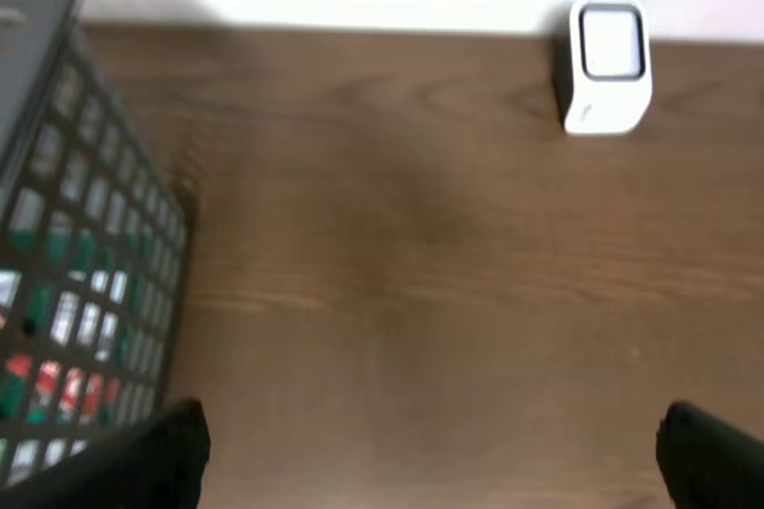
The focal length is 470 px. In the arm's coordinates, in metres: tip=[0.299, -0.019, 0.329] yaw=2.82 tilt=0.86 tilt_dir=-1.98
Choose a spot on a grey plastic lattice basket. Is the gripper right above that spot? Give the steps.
Grey plastic lattice basket: at (75, 225)
Going straight down, the gripper lands at: (389, 451)
Gap right in the image ~ -0.174 m
Gap up in the image ~ 0.105 m
Image right, in the arm's axes = (cos(yaw), sin(yaw)) = (cos(2.82), sin(2.82)) = (-0.949, 0.316)
Image up, in the arm's axes = (-sin(yaw), cos(yaw)) = (-0.316, -0.949)
Move = gap right * image right + gap up * image up = -0.174 * (-0.949, 0.316) + 0.105 * (-0.316, -0.949) = (0.132, -0.155) m
Target = tip + move = (0.299, -0.019) + (0.132, -0.155) = (0.431, -0.174) m
Distance to move = sqrt(0.132**2 + (-0.155)**2) = 0.204 m
Lined up (within 0.02 m)? 0.204 >= 0.02, so no
